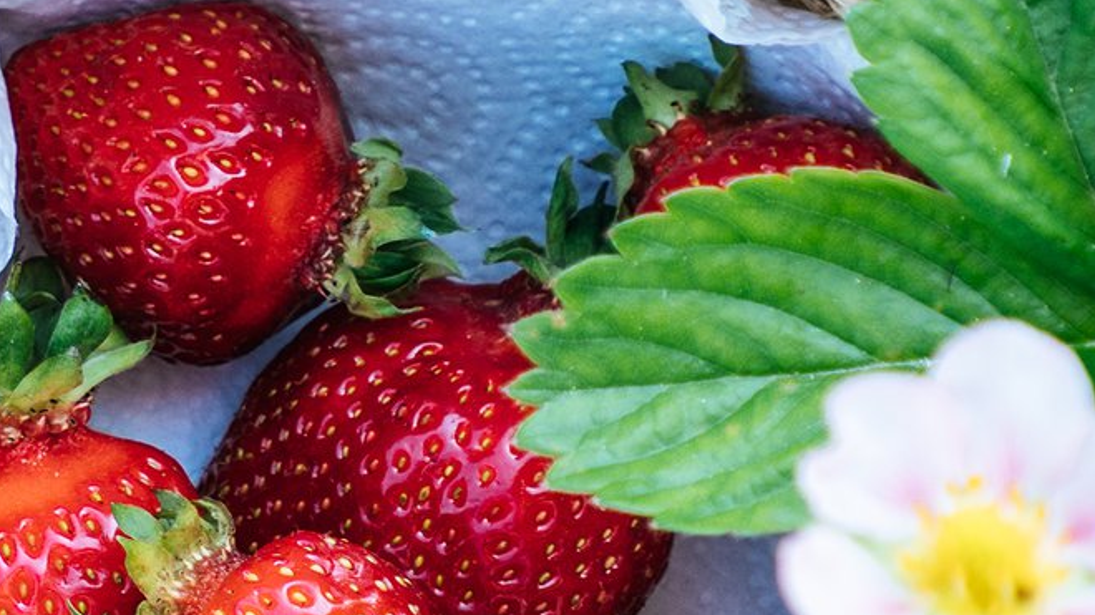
Give the 3D distance separating the flower petal at pixel (883, 456) and the strawberry calyx at pixel (20, 352). [cm] Leave out the unit. Answer: 10.7
Depth check: is the flower petal at pixel (883, 456) in front of the strawberry calyx at pixel (20, 352) from the camera's point of view? Answer: Yep.
How far into the scene is the spot at pixel (438, 22), counting from the camera? [cm] Leave out the unit. Answer: 31.9
What's the depth of the spot at pixel (686, 106) in this frame? [cm] Leave out the unit. Answer: 31.1
Find the depth of the spot at pixel (68, 605). [cm] Leave out the unit. Answer: 29.4
From where this photo was taken, how far away is the spot at pixel (898, 299)? [cm] Leave out the unit. Answer: 27.0
Say how far the spot at pixel (68, 605) is from the spot at pixel (686, 106). [cm] Leave out the unit. Answer: 8.0
